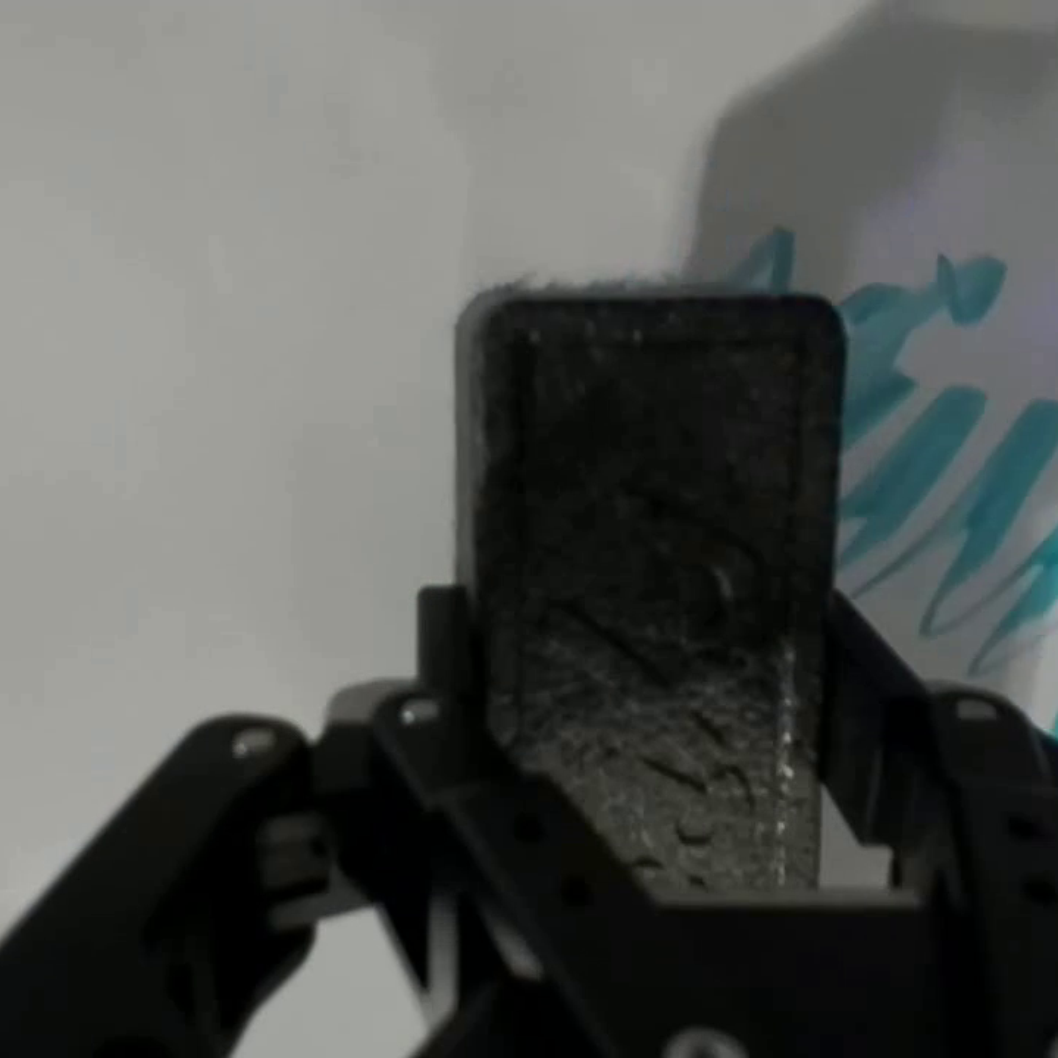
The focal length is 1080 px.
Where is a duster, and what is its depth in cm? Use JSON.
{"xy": [650, 529], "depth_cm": 14.1}
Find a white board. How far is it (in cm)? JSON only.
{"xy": [143, 366], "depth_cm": 19.8}
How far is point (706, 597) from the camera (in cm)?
14.2
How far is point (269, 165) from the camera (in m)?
0.194
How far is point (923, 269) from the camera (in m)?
0.193
